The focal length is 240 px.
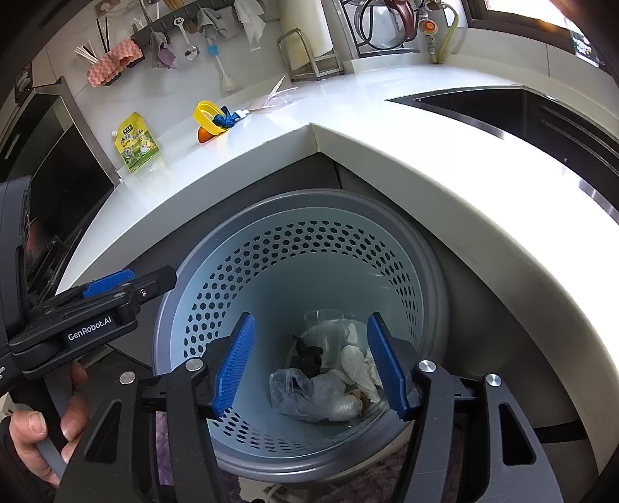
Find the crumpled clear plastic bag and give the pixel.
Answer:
(309, 394)

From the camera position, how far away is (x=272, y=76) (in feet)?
1.94

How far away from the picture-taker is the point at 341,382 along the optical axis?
31.2cm

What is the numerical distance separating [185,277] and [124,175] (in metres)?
0.68

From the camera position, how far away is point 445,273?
0.491 ft

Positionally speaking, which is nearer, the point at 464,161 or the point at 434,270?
the point at 464,161

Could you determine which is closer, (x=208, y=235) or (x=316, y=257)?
(x=208, y=235)

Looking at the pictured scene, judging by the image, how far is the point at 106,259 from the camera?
213 millimetres

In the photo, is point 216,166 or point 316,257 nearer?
point 216,166

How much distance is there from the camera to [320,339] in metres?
0.38

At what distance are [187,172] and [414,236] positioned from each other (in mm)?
259

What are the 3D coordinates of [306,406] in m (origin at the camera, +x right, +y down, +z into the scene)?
(-0.006, 0.203, 0.295)

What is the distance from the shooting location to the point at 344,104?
239 mm

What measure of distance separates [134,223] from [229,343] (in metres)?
0.22

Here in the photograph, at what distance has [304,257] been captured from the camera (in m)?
0.31

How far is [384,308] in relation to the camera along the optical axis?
0.923 feet

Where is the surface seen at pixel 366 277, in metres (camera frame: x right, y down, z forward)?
(0.068, 0.017, 0.285)

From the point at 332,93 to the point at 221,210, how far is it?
26.3 centimetres
